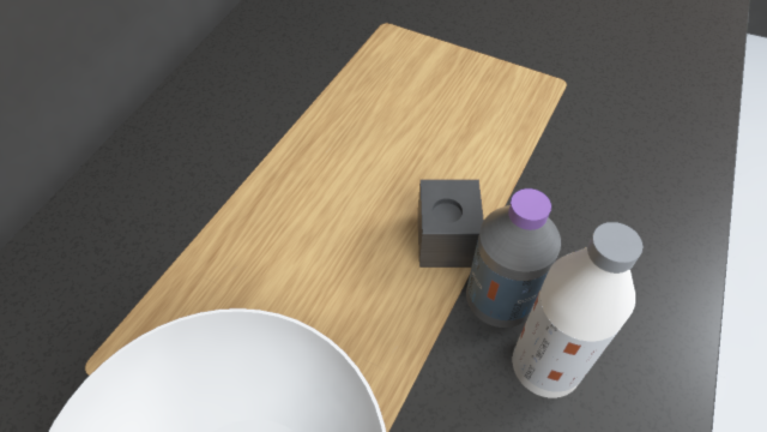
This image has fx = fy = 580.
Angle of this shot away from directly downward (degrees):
36
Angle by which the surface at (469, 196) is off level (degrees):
0
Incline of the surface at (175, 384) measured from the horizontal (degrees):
64
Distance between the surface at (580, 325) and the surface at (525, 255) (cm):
7.8
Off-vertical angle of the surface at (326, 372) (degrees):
18
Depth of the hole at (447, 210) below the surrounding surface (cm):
0.7
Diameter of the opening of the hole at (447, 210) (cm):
2.9
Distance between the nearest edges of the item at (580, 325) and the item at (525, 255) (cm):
1.2
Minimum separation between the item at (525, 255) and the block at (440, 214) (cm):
0.4
